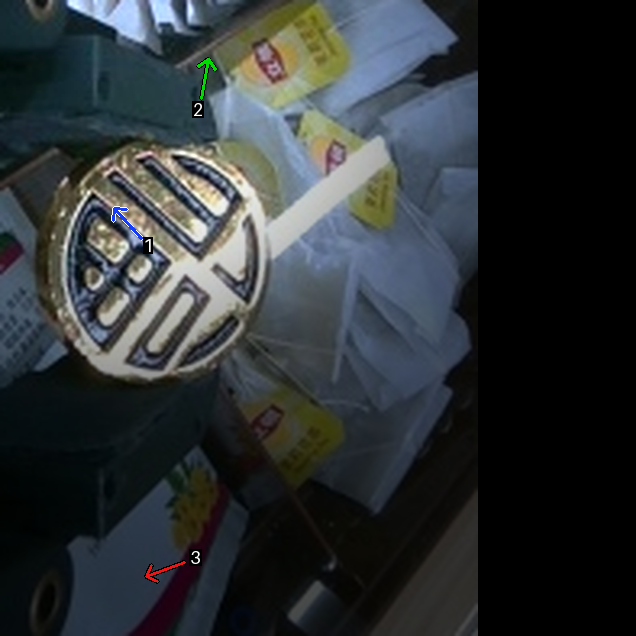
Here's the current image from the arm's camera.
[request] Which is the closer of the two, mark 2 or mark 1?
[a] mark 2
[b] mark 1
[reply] b
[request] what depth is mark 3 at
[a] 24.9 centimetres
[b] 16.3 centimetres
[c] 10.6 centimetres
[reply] b
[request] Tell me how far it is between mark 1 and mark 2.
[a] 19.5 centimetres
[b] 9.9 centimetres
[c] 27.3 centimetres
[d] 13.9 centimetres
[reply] b
